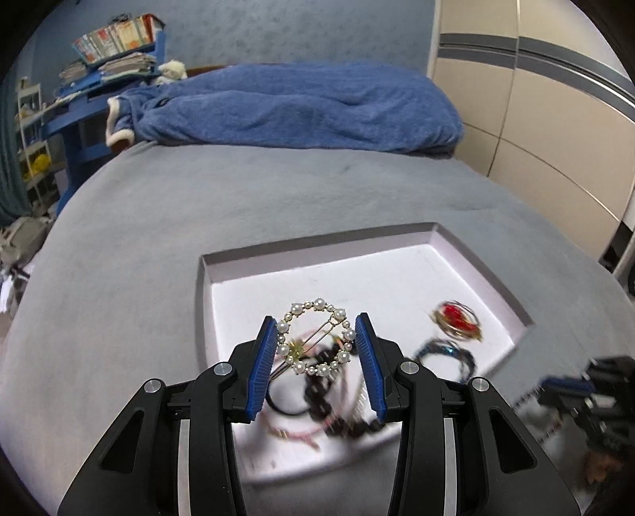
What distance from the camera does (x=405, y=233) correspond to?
290 millimetres

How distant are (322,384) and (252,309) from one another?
0.302 ft

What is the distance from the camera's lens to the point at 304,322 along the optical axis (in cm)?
20.2

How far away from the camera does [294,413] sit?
14.4 centimetres

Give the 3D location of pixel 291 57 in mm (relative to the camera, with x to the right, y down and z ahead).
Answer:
(-171, -1309, 1152)

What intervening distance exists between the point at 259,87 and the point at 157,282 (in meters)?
0.917

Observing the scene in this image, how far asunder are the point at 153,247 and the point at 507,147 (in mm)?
1674

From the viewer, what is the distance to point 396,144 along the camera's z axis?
79.2cm

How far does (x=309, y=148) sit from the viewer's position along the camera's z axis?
0.768 metres

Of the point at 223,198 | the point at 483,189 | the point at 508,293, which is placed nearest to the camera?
the point at 508,293

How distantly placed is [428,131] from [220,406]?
0.981 m

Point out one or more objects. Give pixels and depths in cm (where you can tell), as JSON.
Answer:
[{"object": "grey tray", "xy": [317, 243], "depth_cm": 25.0}, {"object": "blue blanket", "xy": [301, 106], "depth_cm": 71.3}, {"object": "wardrobe", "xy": [535, 99]}, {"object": "round pearl hair clip", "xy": [315, 337], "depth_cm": 18.3}]

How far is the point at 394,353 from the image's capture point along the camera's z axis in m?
0.088

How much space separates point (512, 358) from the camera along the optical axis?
183 millimetres

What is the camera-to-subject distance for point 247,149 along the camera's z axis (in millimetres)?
652

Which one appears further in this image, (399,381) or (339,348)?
(339,348)

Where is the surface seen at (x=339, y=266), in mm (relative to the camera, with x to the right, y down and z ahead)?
(24, 5, 266)

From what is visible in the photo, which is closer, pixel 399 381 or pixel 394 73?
pixel 399 381
